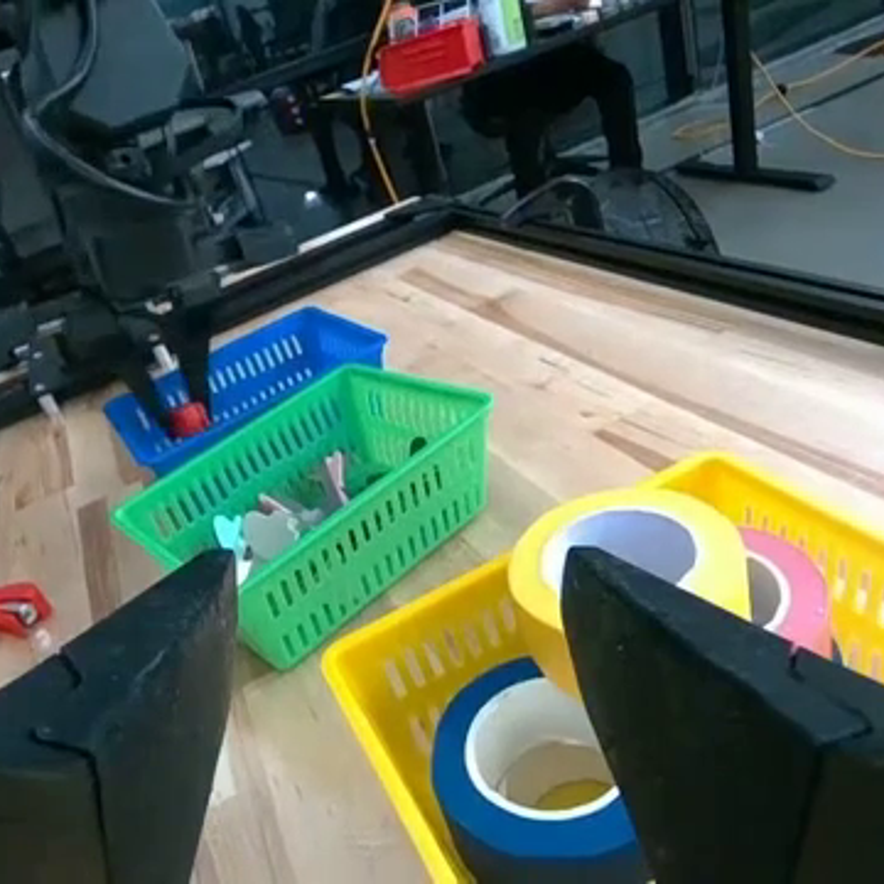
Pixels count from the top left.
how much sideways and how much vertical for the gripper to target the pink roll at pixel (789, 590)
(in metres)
right 0.112 m, then down 0.057 m
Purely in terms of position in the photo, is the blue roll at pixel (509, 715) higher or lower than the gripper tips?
lower
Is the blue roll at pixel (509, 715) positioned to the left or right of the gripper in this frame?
right
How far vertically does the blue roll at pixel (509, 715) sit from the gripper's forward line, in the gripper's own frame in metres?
down 0.088 m
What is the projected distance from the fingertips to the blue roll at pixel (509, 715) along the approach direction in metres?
0.080 m
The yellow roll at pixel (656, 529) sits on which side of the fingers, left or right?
right
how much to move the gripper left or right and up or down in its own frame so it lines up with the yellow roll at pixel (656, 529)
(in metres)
right 0.079 m, then down 0.045 m
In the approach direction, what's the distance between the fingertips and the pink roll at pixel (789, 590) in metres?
0.092 m
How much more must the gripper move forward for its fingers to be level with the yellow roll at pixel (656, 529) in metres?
0.105 m
